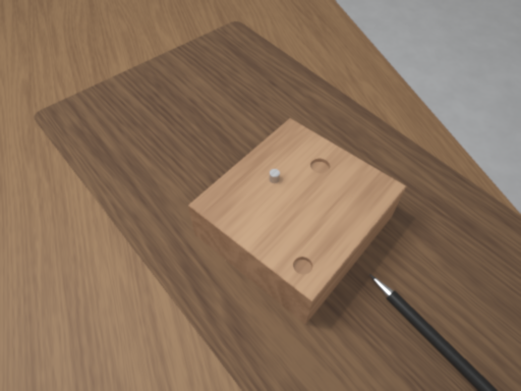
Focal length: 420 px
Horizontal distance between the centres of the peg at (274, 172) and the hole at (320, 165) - 1.3 inches
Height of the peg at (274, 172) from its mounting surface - 0.3 inches
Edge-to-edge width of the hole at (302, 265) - 0.4 inches
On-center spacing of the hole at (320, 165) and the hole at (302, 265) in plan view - 3.0 inches
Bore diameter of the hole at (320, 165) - 0.5 inches
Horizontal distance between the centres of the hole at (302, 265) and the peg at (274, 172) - 2.5 inches
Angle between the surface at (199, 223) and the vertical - 0°
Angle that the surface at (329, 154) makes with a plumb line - 89°
